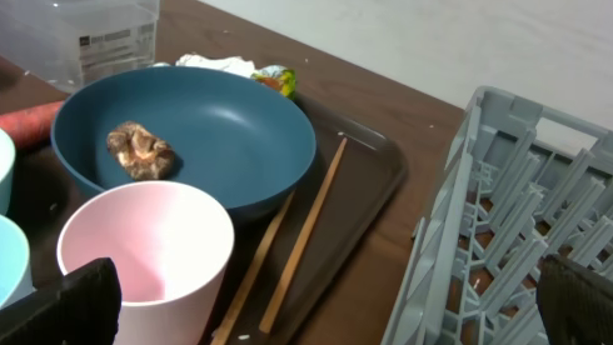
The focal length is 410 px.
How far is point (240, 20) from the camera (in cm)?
69.3
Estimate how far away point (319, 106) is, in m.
0.483
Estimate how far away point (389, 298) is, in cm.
30.0
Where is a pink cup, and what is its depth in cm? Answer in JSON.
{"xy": [149, 258], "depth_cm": 23.7}
